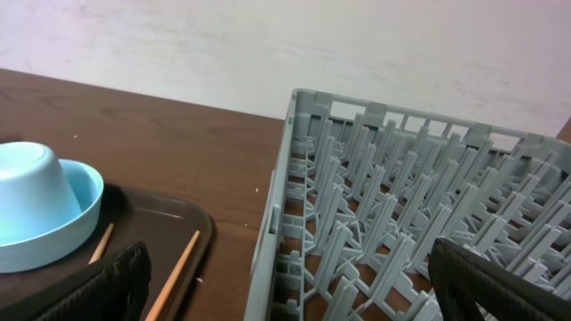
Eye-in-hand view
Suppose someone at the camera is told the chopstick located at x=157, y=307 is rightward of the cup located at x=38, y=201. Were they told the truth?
Yes
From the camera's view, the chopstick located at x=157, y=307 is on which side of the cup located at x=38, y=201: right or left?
Right
